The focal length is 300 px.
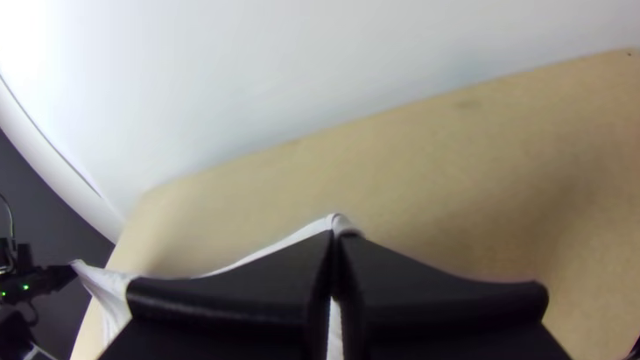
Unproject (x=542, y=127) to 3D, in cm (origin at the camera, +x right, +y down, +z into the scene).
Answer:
(24.7, -5.5, 26.5)

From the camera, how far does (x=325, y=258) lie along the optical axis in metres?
0.07

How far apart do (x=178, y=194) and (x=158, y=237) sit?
12.7cm

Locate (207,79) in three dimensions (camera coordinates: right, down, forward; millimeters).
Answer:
(-198, -172, 479)

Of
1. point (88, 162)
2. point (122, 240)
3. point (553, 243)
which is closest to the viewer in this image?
point (553, 243)

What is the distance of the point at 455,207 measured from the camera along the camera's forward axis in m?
0.28

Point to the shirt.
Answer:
(109, 290)

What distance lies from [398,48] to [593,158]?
0.957 feet

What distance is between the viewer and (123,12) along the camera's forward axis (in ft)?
1.27

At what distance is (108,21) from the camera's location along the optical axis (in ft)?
1.31

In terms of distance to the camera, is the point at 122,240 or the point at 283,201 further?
the point at 122,240

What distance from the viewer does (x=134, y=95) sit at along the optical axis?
0.54 m

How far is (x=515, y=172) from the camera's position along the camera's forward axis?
10.12 inches

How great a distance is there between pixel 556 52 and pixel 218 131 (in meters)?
0.62

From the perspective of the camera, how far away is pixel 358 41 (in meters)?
0.39

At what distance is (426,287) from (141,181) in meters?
0.92

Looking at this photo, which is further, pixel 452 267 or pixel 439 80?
pixel 439 80

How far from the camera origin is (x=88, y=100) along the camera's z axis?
56.9cm
